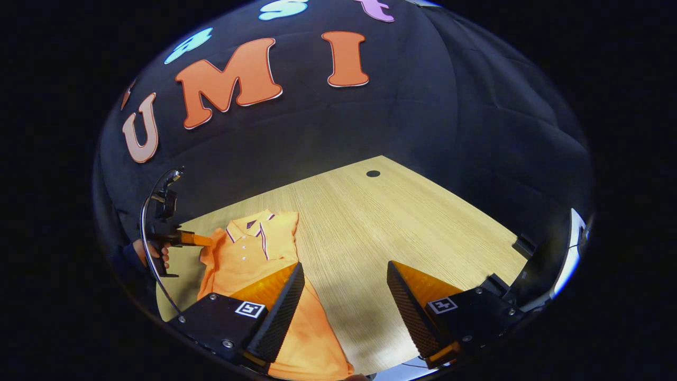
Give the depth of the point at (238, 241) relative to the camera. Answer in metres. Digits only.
0.394
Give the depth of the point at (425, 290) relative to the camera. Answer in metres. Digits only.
0.084
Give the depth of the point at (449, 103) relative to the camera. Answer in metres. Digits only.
0.454
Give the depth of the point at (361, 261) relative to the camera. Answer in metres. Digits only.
0.314
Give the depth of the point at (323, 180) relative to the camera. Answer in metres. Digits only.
0.655
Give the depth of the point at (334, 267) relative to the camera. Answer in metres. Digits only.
0.310
